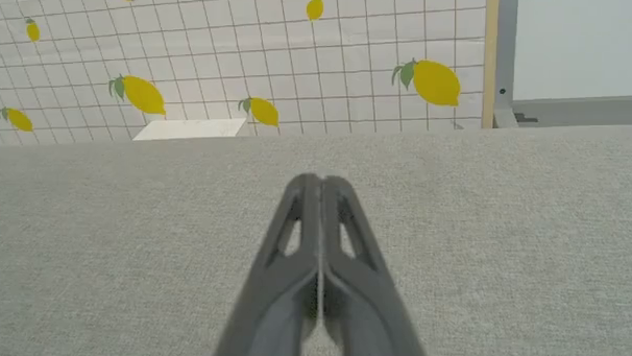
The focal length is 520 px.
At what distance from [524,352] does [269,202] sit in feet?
0.633

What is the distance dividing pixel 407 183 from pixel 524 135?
129 mm

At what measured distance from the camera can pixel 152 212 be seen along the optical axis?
378 millimetres

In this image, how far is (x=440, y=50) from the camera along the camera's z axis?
35.04 inches

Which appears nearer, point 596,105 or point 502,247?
point 502,247

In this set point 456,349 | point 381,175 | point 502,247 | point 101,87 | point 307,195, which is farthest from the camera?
point 101,87

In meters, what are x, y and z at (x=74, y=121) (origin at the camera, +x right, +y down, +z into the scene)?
(-0.544, -0.127, 1.142)

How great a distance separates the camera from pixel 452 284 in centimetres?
28.4

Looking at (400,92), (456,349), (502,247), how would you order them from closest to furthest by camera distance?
1. (456,349)
2. (502,247)
3. (400,92)

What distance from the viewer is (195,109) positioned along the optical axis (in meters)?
1.058

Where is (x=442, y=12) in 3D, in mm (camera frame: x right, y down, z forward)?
(214, -279, 855)

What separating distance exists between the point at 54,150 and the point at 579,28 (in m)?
0.973

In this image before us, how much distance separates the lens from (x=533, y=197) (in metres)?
0.346

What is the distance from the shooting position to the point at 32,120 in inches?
45.80

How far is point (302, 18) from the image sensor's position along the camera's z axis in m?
0.908

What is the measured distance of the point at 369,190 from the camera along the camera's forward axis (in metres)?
0.373

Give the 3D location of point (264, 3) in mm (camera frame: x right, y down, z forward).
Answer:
(-91, -313, 905)

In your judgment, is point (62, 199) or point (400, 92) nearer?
point (62, 199)

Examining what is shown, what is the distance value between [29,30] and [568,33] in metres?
1.099

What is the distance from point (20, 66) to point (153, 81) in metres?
0.314

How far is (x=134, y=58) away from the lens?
3.343 ft

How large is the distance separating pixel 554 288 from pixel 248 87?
2.656 ft

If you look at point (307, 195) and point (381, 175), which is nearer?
point (307, 195)
